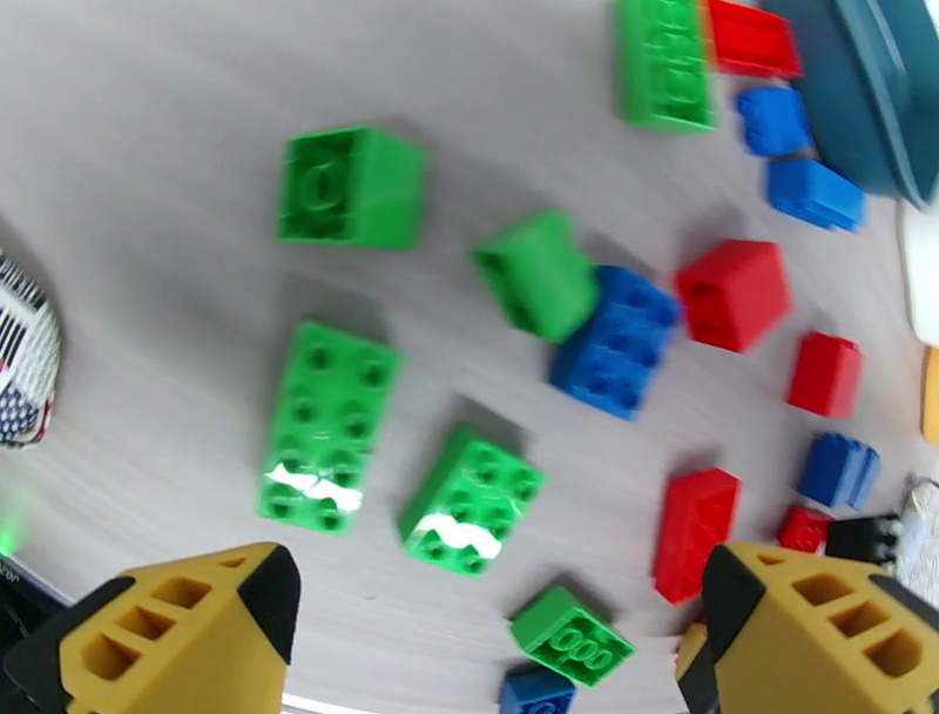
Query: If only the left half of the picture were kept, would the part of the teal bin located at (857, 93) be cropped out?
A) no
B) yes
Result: B
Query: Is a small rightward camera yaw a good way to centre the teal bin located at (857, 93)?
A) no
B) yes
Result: B
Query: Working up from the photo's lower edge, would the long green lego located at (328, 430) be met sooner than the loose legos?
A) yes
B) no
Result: A
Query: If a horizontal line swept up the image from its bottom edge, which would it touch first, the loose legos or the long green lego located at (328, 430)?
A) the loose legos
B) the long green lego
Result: B
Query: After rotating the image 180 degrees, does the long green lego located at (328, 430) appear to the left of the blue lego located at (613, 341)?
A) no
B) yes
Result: A
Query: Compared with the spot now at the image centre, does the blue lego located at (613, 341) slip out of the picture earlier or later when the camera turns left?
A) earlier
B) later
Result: A
